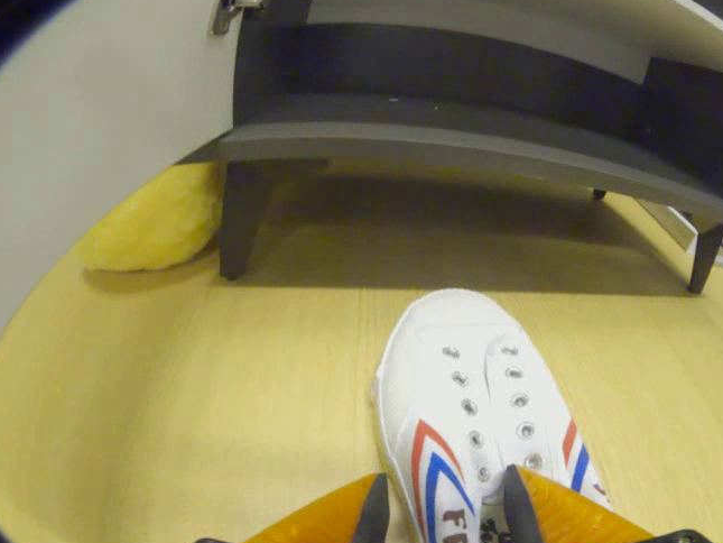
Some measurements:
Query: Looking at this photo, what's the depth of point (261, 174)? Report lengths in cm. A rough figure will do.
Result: It's roughly 27cm from the lens.
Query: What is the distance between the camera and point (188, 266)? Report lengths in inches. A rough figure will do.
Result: The depth is 14in.
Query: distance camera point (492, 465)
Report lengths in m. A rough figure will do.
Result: Roughly 0.14m from the viewpoint.
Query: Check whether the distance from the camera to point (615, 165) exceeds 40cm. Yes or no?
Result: No.
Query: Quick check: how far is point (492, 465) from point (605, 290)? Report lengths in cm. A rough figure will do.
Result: Straight line: 28cm.
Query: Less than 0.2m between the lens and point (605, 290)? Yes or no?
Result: No.
